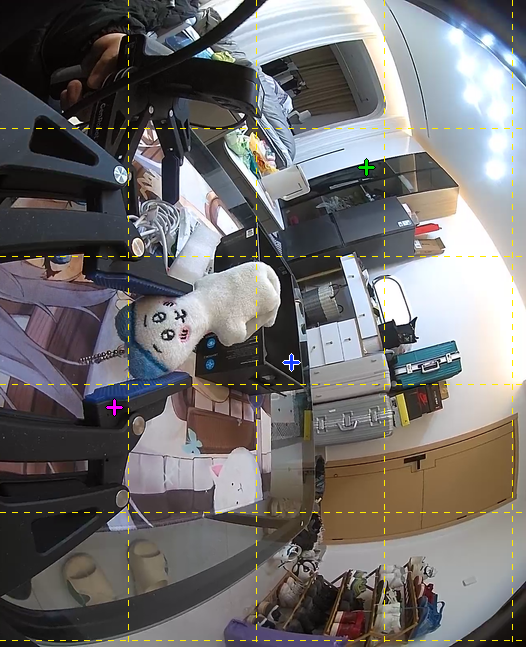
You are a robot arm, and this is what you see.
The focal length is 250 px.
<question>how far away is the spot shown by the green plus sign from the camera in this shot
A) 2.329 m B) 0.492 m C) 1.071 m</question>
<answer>A</answer>
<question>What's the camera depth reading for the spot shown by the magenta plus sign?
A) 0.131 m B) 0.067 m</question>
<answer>B</answer>
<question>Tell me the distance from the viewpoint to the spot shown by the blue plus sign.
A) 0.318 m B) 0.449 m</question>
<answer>A</answer>
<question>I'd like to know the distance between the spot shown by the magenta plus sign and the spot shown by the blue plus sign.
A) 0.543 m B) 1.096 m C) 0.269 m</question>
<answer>C</answer>
